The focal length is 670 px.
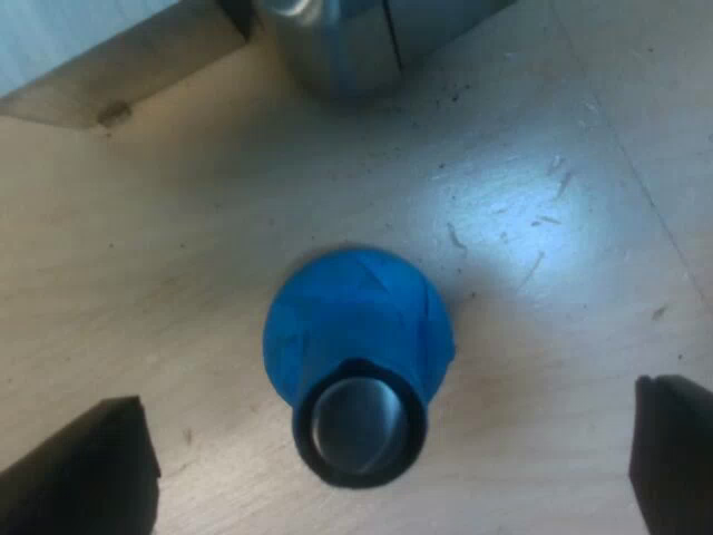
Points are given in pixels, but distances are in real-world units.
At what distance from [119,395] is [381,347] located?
96 mm

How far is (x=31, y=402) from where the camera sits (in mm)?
191

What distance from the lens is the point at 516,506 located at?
196 millimetres

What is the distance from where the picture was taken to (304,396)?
0.395ft

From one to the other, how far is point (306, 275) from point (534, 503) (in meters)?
0.094

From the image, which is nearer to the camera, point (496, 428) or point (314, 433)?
point (314, 433)

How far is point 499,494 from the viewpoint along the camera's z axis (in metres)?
0.196

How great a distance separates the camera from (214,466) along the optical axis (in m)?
0.194

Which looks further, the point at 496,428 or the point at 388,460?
the point at 496,428

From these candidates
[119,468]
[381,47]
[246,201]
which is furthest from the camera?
[246,201]

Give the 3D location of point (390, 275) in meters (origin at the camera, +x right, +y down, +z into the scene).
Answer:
(0.006, -0.002, 0.171)

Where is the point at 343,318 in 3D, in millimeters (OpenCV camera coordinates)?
(-5, 8, 152)

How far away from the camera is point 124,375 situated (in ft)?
0.623

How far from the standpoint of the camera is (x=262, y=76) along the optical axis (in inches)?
7.06

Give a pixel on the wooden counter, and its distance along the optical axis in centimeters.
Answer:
(168, 245), 18.5 centimeters

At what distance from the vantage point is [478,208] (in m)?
0.184

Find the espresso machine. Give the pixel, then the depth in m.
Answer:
(345, 46), 0.142 m

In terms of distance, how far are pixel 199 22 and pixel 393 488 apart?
0.435 feet

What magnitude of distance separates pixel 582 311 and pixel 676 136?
0.053 m

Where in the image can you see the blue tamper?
(358,336)
